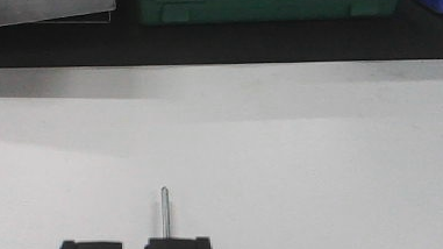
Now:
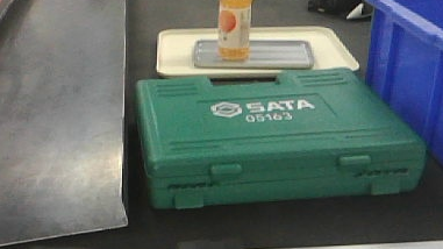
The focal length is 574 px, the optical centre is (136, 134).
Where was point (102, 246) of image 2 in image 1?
[90, 54]
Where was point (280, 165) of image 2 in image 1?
out of view
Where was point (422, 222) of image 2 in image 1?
[397, 42]
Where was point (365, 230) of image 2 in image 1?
[343, 48]
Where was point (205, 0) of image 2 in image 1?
out of view
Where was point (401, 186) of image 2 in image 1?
[379, 8]
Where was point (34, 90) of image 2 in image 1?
out of view
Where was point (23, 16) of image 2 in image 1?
out of view
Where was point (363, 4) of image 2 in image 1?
out of view
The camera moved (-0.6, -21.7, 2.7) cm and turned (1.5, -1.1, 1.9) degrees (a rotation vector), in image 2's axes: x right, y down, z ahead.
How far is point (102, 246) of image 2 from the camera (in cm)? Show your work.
Match in image 1: (90, 54)
Lens distortion: small
With the camera's turn undone = (90, 54) rotated by (-1.5, 1.1, -1.9) degrees = (99, 71)
Shift in y = 71 - 246 = -175 px
Pixels from centre = 71 - 134 = -63 px
Depth = (focal length × move down - pixels from centre × move ahead) / shift = (574 × (-21.7) - (-63) × 2.7) / (-175) = (-12455.8 - (-170.1)) / (-175) = -12285.7 / (-175) = 70.2 cm
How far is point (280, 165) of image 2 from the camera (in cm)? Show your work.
Match in image 1: out of view, so can't triangulate
Depth by eye ≈ 69.3 cm
